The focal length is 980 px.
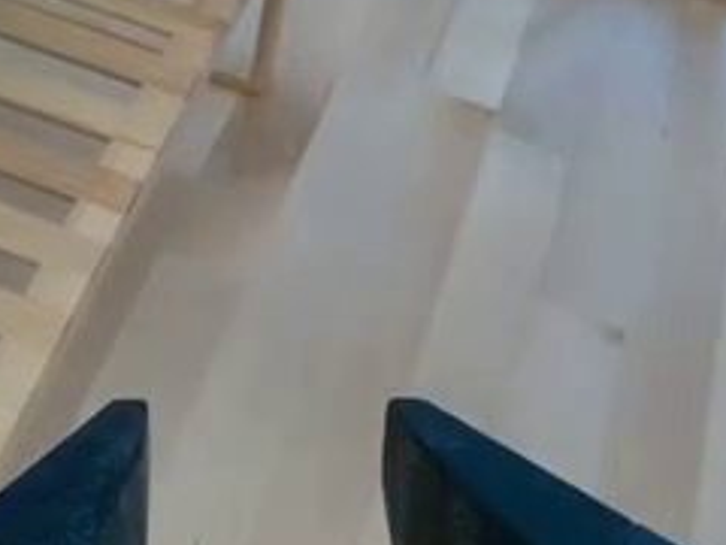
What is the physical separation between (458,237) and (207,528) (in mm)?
213

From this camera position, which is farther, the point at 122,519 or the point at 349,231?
the point at 349,231

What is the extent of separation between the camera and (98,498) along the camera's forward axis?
2.99 inches

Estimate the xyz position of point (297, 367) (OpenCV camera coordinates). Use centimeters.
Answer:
(-3.4, 4.7, 48.5)

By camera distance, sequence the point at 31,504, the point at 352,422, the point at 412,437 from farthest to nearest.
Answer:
the point at 352,422 → the point at 412,437 → the point at 31,504

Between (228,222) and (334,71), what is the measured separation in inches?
5.13

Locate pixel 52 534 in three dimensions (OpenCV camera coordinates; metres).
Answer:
(-0.023, 0.019, 0.069)

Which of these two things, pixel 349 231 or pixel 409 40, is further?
pixel 409 40

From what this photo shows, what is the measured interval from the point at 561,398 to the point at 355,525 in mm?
128

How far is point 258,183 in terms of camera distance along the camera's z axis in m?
0.538

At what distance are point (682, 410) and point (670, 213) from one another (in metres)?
0.123

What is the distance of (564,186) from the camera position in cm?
58.6

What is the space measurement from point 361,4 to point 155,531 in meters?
0.358

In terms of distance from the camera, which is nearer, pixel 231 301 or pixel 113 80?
pixel 113 80

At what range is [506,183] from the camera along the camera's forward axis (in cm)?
57.8

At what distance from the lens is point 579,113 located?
2.032 feet

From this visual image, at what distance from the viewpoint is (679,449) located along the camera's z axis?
1.689 feet

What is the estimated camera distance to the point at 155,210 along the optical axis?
51.3cm

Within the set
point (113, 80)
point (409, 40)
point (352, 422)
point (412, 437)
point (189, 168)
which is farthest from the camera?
point (409, 40)

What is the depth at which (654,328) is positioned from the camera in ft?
1.800

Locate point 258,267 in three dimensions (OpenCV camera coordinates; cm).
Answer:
(-5.6, -0.2, 51.0)

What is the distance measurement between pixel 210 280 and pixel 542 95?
0.247 metres

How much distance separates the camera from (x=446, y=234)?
21.61 inches
